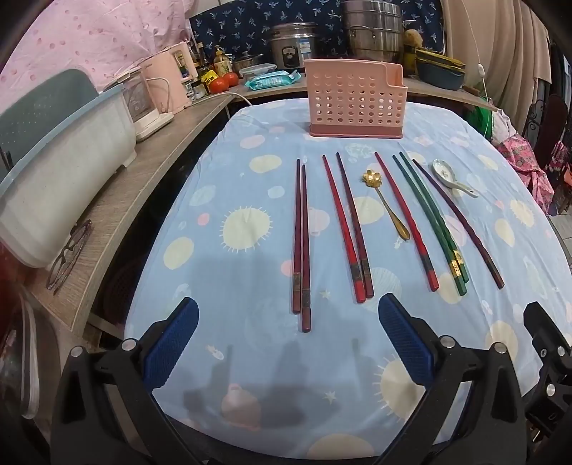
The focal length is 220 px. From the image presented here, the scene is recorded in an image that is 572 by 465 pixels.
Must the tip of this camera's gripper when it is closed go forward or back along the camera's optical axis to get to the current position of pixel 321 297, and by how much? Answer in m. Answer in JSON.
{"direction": "forward", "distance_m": 0.065}

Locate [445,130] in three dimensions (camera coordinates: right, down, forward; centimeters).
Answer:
(37.3, -23.8, 37.6)

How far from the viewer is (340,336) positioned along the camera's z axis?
16.9 cm

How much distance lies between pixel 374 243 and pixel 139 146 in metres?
0.592

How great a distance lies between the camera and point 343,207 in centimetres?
26.2

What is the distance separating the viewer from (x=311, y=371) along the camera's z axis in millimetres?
153

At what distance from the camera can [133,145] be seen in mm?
381

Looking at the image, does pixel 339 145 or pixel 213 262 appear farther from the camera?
pixel 339 145

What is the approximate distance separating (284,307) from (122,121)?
468mm

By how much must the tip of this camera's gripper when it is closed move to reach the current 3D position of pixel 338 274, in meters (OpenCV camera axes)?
(0.051, 0.007, 0.077)

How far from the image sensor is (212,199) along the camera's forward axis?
309mm

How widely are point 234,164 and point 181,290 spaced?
0.764 ft

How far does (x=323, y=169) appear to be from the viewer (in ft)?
1.037

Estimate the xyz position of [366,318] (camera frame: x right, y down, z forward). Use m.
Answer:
(0.070, 0.077, 0.175)

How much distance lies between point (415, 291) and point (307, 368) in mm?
122

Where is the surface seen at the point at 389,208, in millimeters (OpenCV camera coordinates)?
(127, -29, 251)

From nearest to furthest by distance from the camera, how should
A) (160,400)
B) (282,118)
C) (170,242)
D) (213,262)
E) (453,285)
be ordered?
(160,400) < (453,285) < (213,262) < (170,242) < (282,118)

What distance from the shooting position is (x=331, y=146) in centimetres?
35.4

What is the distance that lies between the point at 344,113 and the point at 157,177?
344mm

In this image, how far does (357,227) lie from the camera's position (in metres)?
0.237

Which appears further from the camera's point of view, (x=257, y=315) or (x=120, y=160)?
(x=120, y=160)

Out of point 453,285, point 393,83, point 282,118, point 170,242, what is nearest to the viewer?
point 453,285

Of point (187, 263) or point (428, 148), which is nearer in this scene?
point (187, 263)

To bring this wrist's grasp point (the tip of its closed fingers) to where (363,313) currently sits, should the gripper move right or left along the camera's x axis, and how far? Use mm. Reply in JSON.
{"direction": "right", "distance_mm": 69}

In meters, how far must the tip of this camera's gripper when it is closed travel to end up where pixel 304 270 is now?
0.086

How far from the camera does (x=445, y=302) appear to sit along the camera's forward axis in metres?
0.165

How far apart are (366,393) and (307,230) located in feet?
0.581
